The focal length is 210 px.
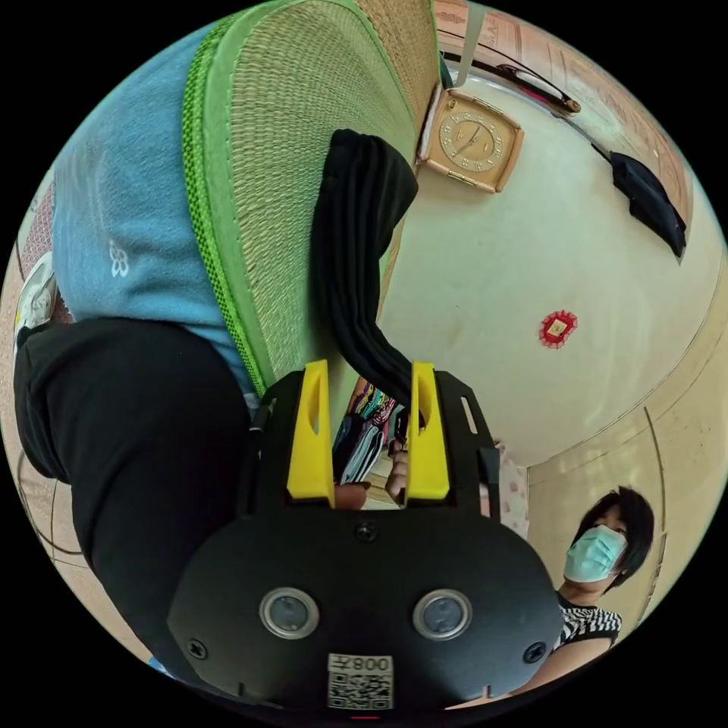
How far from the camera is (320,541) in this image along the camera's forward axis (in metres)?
0.045

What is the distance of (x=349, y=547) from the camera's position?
0.044 meters
